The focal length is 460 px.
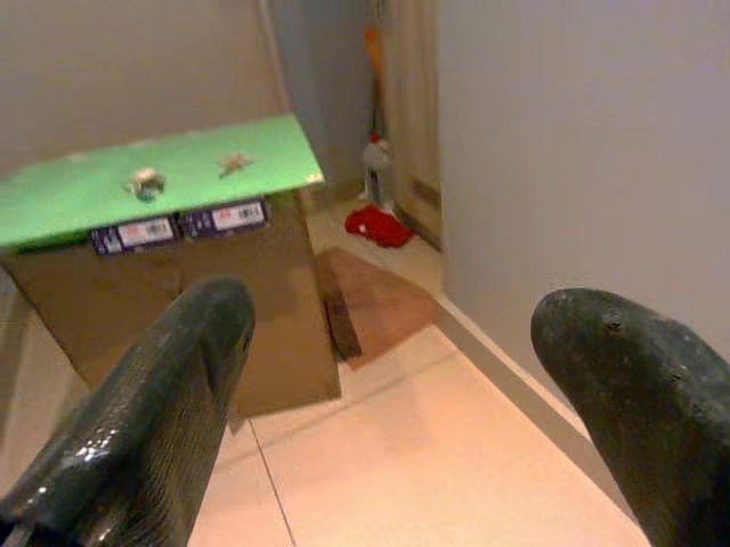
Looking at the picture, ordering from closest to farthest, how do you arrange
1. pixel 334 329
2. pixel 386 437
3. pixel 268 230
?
pixel 268 230, pixel 386 437, pixel 334 329

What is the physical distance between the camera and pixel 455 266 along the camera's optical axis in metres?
1.053

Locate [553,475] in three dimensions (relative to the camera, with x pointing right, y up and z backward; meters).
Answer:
(0.346, -0.368, -0.832)

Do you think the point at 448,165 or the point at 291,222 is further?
the point at 448,165

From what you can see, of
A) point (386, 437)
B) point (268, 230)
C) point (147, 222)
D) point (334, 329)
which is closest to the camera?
point (147, 222)

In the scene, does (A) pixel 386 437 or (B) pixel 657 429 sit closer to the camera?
(B) pixel 657 429

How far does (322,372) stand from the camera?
3.213 ft

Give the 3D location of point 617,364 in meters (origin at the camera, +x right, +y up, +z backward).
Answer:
(0.042, -0.015, -0.076)

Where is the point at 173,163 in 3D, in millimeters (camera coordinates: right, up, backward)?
(-354, 203, -873)

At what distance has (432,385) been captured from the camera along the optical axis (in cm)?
102.4

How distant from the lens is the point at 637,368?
7.1 centimetres

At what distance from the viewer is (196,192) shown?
0.722 metres

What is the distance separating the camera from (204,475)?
3.05 inches

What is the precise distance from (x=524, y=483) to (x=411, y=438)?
22.1cm

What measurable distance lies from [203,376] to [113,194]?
2.638ft

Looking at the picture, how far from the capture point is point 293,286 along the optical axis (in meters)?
0.855

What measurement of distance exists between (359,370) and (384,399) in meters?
0.103

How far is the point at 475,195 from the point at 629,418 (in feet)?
2.808

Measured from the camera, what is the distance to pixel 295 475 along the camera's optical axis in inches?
35.31

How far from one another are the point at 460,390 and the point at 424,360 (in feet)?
0.382

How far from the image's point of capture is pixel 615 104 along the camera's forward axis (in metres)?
0.566

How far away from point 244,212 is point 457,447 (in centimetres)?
59.7

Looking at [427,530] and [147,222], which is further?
[427,530]
